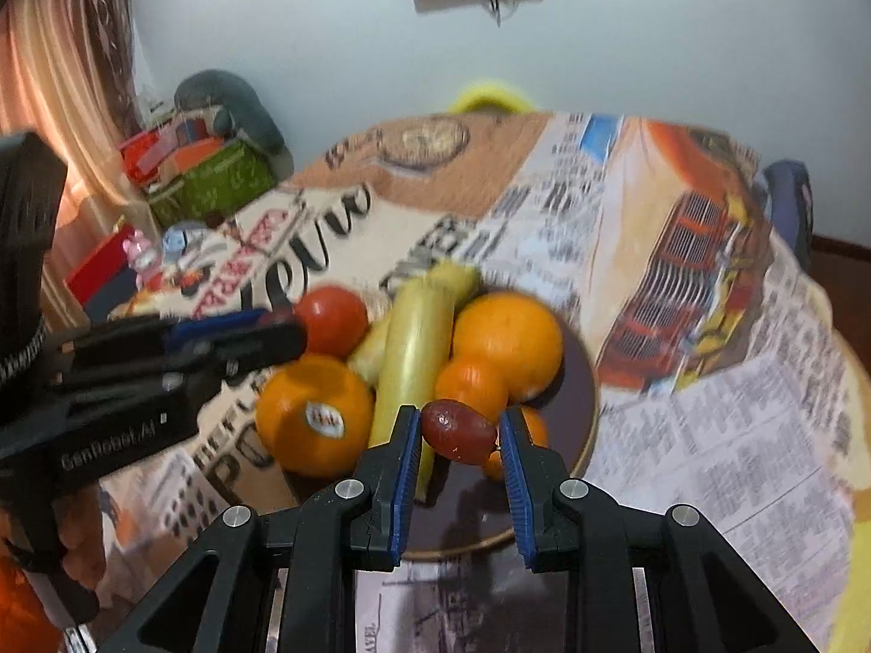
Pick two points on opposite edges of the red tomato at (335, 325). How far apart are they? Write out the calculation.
Physical size ~ 4.6 cm
Endpoints: (323, 285), (345, 358)
Size in the image = sqrt((345 - 323)**2 + (358 - 285)**2) = 76 px
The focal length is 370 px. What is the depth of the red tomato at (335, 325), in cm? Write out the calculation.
Distance = focal length * physical size / size in the image = 370 * 4.6 / 76 = 22.4 cm
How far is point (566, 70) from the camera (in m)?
0.943
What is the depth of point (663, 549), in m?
0.060
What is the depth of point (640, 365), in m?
0.214
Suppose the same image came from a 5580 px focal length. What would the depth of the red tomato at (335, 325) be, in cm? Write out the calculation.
Distance = focal length * physical size / size in the image = 5580 * 4.6 / 76 = 337.7 cm
